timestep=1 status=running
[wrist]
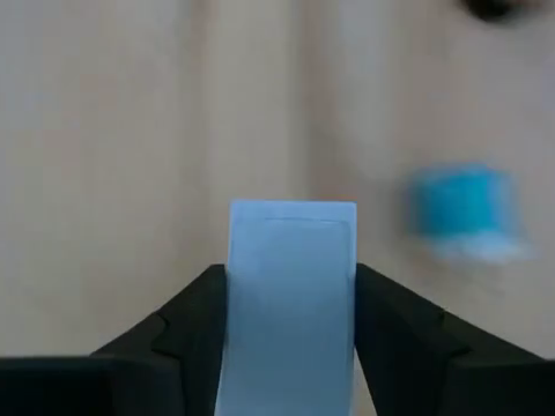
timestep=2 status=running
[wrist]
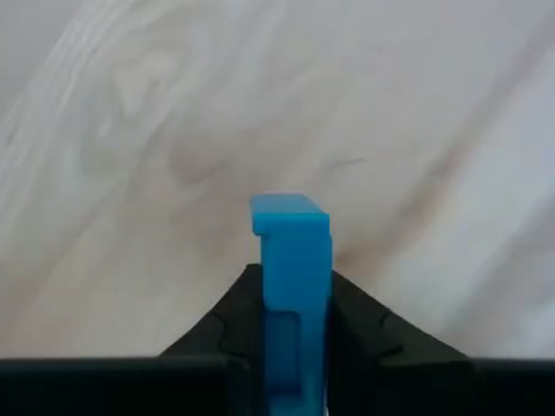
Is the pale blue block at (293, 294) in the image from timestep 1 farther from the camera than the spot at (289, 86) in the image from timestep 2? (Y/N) N
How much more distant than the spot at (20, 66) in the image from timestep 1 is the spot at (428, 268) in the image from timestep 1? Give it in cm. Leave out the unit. 2.9
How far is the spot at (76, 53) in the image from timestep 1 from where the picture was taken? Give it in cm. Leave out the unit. 14.4
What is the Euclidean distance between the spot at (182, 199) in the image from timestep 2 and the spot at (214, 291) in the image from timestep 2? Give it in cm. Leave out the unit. 3.8
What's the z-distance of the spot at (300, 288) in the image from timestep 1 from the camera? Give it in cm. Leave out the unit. 9.5
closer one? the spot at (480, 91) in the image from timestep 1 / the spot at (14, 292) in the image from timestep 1 spot at (14, 292) in the image from timestep 1
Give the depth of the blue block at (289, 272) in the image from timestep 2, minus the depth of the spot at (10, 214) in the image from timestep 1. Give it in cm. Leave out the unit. -5.5
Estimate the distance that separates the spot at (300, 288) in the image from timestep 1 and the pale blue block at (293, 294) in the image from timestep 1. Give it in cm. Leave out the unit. 0.2
